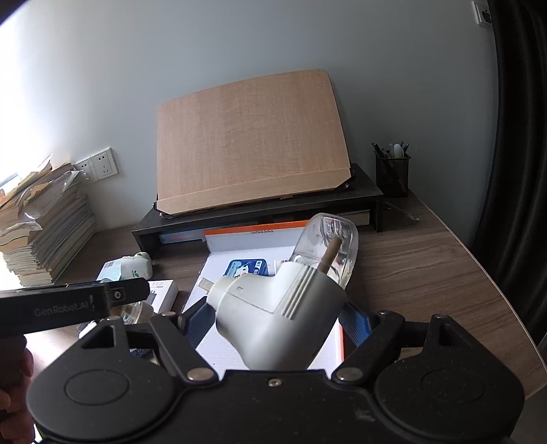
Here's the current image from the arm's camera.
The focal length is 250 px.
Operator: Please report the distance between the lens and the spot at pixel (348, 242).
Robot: 12.4 cm
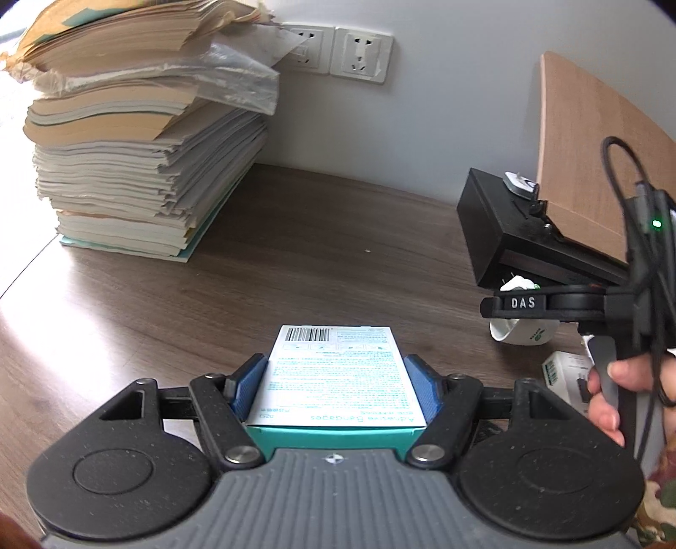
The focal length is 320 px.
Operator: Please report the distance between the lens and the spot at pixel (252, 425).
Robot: 10.3 cm
